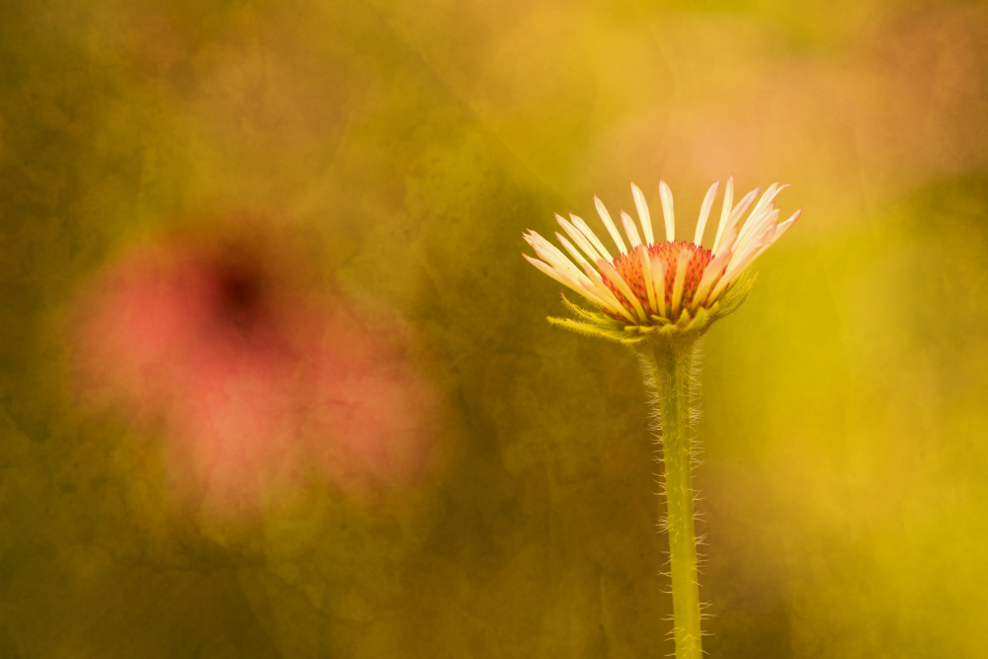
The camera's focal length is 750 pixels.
- the orange flower center @ [671, 265] depth (cm): 11
- distance camera to the green sepal @ [590, 329] (cm): 10
- the flower @ [254, 370] depth (cm): 15
- the surface at [602, 182] camera range (cm): 16
- the white petal @ [724, 212] z-depth (cm): 12
- estimated 3D distance, the surface at [602, 182] to the white petal @ [724, 212] (cm): 4
- depth to the surface at [114, 427] (cm): 15
